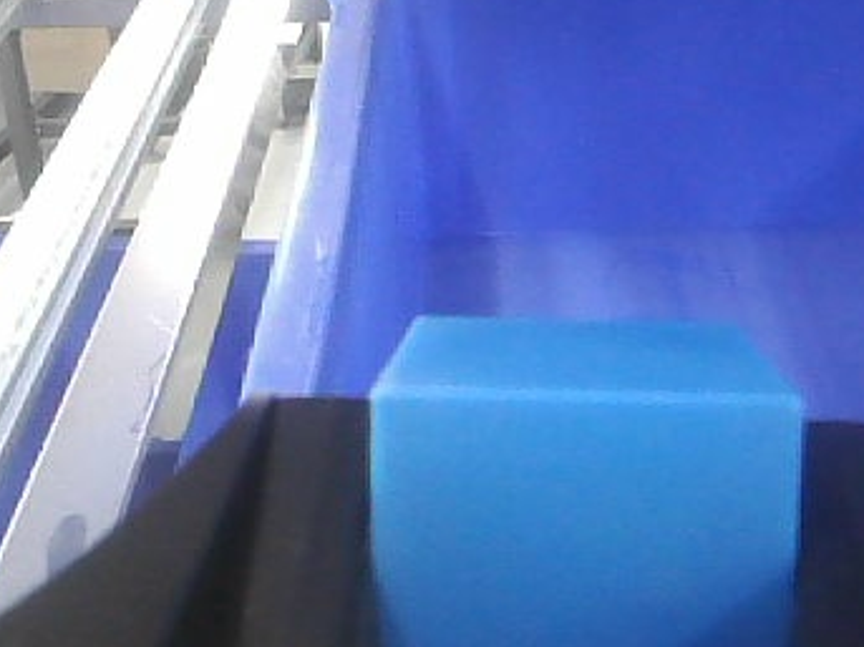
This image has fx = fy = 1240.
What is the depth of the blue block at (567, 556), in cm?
9.8
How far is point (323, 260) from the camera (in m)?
0.343
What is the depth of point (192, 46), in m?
0.930
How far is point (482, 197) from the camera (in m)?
0.636
